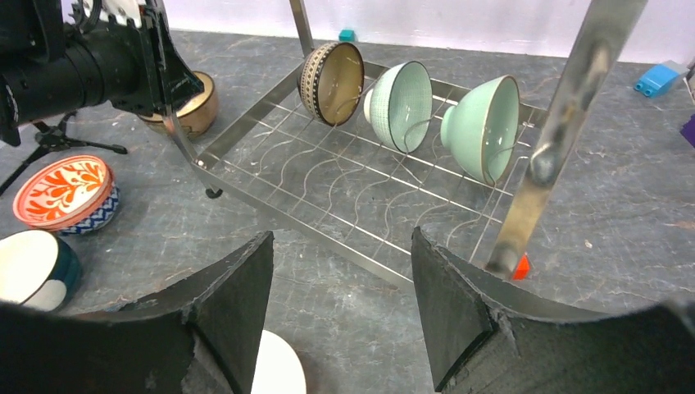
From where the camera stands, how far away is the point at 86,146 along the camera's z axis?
604 millimetres

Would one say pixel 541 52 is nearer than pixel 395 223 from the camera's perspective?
No

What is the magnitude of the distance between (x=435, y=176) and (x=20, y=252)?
53.0 centimetres

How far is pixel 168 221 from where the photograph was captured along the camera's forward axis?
49.2 cm

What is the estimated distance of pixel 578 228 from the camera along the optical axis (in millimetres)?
411

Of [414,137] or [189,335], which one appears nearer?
[189,335]

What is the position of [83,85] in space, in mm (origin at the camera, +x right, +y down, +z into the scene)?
(-210, -90, 280)

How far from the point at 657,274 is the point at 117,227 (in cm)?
66.4

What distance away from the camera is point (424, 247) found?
124 millimetres

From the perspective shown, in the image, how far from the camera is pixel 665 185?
1.420ft

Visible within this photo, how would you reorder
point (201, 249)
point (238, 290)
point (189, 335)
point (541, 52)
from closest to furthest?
point (189, 335)
point (238, 290)
point (201, 249)
point (541, 52)

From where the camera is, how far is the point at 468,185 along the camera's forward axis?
18.40 inches

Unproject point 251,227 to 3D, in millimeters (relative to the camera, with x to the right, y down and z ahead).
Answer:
(-125, 39, 468)

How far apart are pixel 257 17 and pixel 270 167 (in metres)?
0.434

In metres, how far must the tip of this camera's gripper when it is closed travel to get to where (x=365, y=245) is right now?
0.286

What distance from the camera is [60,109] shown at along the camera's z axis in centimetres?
27.3

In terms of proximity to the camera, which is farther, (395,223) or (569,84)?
(395,223)

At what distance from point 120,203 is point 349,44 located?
40.5cm

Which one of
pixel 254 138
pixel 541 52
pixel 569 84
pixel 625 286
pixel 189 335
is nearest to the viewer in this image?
pixel 189 335

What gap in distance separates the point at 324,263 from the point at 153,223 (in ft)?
0.838

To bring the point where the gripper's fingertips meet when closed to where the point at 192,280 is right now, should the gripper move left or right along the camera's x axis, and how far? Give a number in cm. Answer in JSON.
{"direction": "left", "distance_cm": 3.9}

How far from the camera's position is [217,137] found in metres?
0.550

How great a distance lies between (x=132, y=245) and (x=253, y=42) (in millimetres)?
499

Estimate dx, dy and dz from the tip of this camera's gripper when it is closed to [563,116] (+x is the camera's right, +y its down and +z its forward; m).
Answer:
(0.114, -0.059, 0.032)

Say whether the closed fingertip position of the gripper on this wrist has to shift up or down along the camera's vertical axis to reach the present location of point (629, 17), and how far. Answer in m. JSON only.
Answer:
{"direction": "up", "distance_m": 0.091}

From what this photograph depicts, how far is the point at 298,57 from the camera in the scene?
2.310 ft

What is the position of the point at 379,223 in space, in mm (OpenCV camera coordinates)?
(43, 32, 447)
